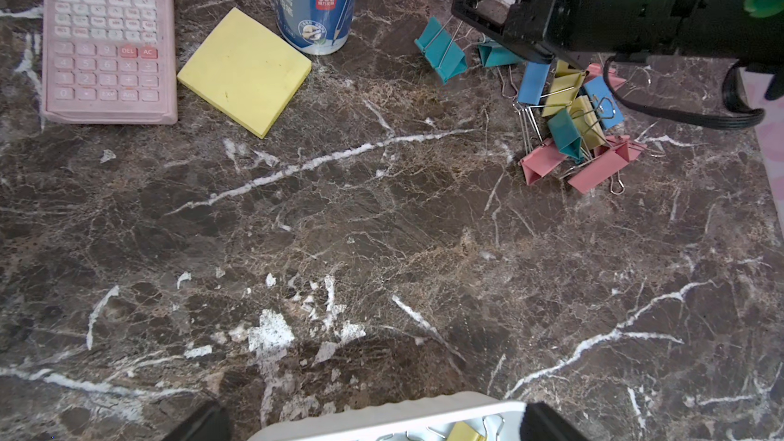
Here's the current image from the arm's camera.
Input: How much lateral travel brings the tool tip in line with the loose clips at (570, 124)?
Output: 19.0 cm right
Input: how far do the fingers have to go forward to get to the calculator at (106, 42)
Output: ~20.2 cm
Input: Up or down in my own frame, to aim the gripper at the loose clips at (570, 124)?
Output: Up
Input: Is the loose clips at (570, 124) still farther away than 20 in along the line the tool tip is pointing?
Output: No
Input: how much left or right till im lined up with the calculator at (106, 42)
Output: 19.5 cm left
